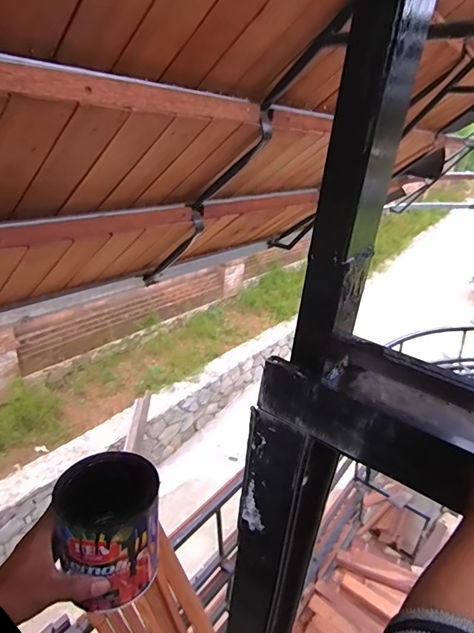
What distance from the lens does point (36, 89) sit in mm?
433

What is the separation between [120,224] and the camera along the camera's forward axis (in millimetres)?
768

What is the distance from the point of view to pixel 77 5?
0.417 meters

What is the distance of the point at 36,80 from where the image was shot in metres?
0.430

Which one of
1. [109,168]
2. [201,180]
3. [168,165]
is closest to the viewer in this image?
[109,168]

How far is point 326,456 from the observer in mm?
347

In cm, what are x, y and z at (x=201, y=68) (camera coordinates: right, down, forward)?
(-5.4, -37.6, 61.2)

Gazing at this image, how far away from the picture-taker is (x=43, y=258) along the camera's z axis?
0.709 m

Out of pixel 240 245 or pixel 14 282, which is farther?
pixel 240 245

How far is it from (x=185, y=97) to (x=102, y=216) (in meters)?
0.267

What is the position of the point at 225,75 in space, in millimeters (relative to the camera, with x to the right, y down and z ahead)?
(-18, -391, 655)

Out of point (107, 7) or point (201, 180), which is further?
point (201, 180)

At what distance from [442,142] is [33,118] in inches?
74.62

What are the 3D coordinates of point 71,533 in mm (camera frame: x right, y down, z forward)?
(-163, 213, 397)

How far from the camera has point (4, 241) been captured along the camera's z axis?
2.026ft

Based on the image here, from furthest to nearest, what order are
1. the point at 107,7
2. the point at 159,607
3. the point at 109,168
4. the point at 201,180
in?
the point at 159,607 → the point at 201,180 → the point at 109,168 → the point at 107,7

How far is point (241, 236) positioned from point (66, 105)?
886 millimetres

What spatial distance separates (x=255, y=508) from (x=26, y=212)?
1.869 ft

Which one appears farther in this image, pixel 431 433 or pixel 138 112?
pixel 138 112

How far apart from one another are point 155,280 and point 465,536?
3.346 ft

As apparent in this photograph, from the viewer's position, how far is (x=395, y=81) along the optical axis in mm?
242

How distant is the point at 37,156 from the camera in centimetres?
52.7

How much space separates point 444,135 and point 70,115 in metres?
1.839
